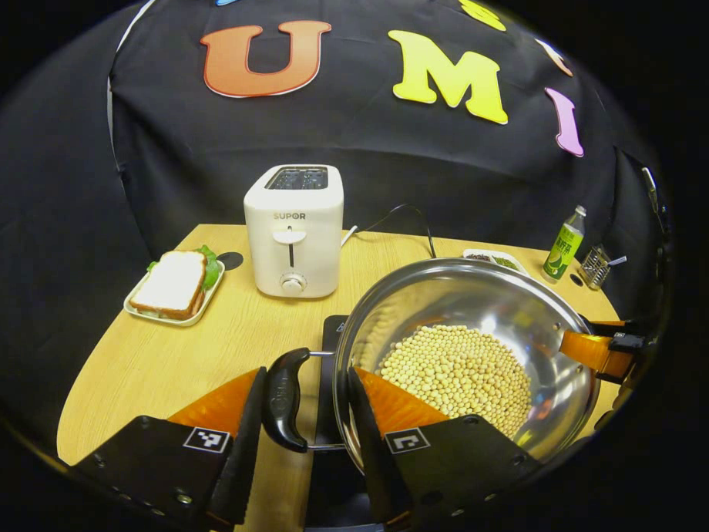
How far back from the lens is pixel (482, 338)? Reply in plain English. Looks like 22.9 cm.
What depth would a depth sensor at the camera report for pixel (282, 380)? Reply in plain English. 12.1 cm, roughly.
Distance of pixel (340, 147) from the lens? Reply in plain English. Pixel (340, 147) sits about 44.8 cm away.
